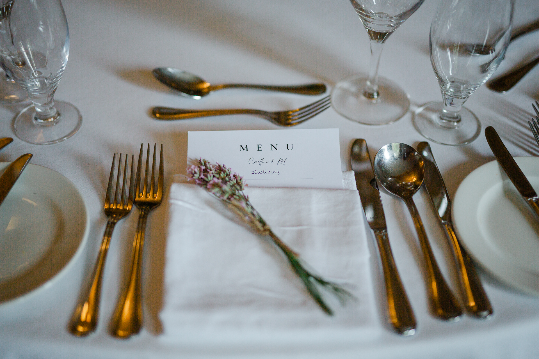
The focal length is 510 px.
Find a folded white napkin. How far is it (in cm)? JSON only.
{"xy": [256, 269], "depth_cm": 38.3}
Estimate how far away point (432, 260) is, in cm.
40.1
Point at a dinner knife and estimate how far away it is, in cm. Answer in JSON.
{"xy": [382, 240], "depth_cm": 41.6}
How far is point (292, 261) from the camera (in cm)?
37.7
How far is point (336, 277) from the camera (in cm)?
37.7
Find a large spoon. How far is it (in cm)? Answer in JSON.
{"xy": [404, 185], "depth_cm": 45.3}
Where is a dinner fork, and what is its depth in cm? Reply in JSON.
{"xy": [134, 289], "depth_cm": 37.7}
